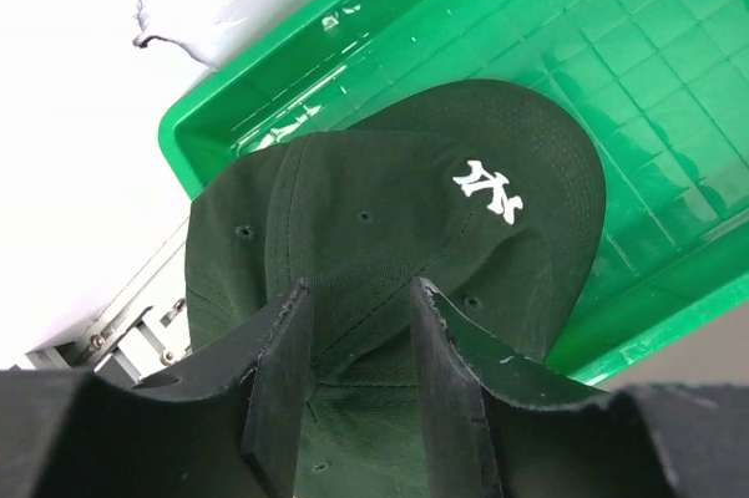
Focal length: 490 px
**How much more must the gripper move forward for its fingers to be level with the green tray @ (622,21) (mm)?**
Still 201 millimetres.

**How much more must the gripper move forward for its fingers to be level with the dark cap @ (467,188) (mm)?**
Still 54 millimetres.

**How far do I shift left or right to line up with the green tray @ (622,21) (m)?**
Estimate: 0.157 metres to the right.

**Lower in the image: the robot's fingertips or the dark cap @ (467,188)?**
The robot's fingertips are lower in the image.

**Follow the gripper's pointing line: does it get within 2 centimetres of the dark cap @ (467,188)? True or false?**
false

